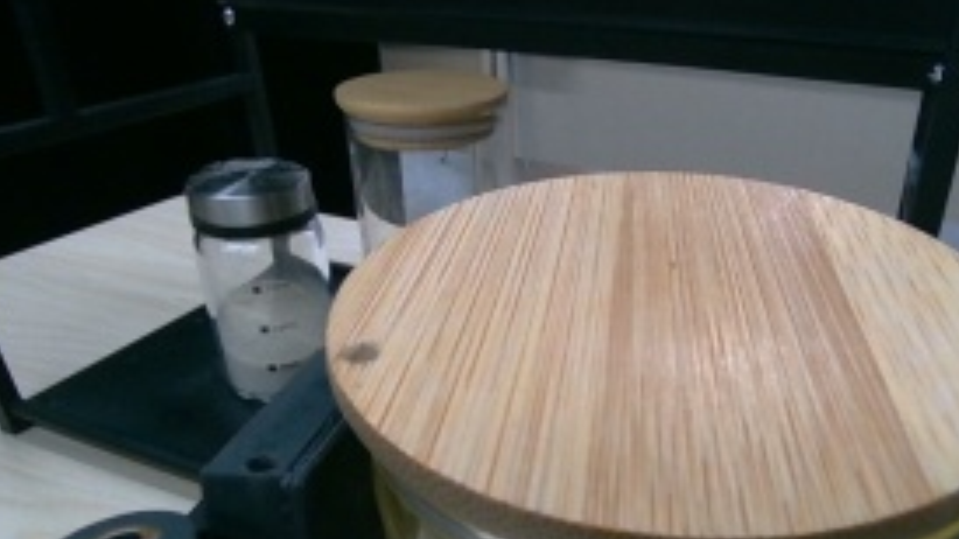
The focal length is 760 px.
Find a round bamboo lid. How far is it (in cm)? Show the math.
Pixel: (414, 110)
Opposite edges: (344, 110), (495, 110)
Apparent size = 495 − 344 = 151 px
Physical size ≈ 5.6 cm
Depth = focal length × physical size / apparent size = 760 × 5.6 / 151 = 28.2 cm
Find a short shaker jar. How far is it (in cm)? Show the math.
Pixel: (250, 197)
Opposite edges: (203, 289), (327, 264)
Apparent size = √((327 − 203)² + (289 − 264)²) = 126 px
Physical size ≈ 5.7 cm
Depth = focal length × physical size / apparent size = 760 × 5.7 / 126 = 34.4 cm
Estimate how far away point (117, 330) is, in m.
0.460
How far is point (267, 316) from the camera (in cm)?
35.6
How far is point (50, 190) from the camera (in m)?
1.121
